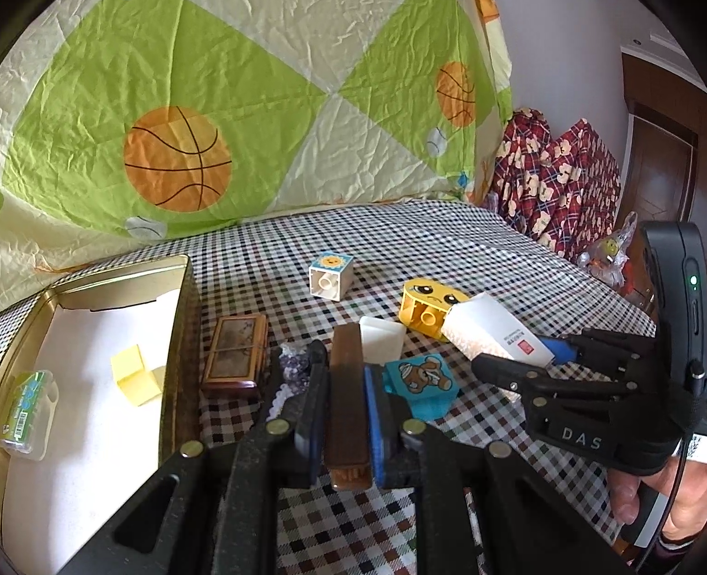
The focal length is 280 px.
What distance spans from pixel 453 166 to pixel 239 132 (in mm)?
455

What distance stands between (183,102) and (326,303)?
0.33 m

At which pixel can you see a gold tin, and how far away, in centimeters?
[182,310], 17.2 centimeters

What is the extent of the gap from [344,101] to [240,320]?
1.242 feet

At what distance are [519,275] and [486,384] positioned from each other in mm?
222

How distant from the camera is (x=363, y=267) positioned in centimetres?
32.4

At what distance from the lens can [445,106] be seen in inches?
18.95

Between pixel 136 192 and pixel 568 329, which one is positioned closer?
pixel 568 329

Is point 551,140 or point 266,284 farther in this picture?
point 551,140

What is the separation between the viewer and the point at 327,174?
438 mm

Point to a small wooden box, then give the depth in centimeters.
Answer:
[235,356], 17.8 centimeters

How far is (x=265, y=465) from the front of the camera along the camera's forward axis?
0.06m

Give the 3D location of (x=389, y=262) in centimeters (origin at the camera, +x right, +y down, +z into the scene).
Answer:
(4.4, -3.1, 34.1)

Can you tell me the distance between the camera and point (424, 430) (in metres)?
0.07

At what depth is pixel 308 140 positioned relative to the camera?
1.275 ft

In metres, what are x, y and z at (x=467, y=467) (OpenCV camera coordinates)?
(0.033, 0.051, 0.064)

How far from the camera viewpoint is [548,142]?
642 mm

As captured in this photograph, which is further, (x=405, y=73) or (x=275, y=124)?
(x=405, y=73)

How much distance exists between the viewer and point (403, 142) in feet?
1.57
